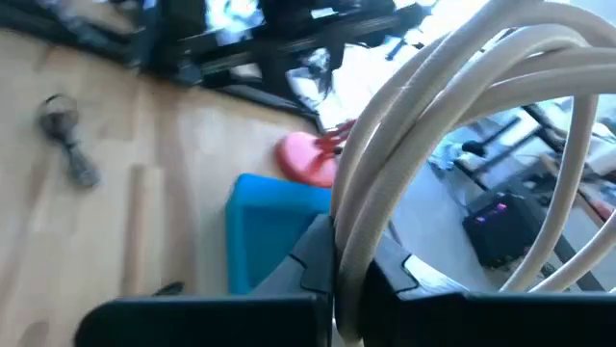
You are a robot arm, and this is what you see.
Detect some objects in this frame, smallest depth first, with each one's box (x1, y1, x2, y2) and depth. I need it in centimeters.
small black object: [153, 281, 185, 296]; 38.3 cm
small black object: [38, 94, 100, 188]; 43.4 cm
blue plastic bin: [225, 174, 331, 294]; 53.3 cm
red round object: [275, 132, 337, 188]; 64.3 cm
small black object: [462, 141, 487, 157]; 352.5 cm

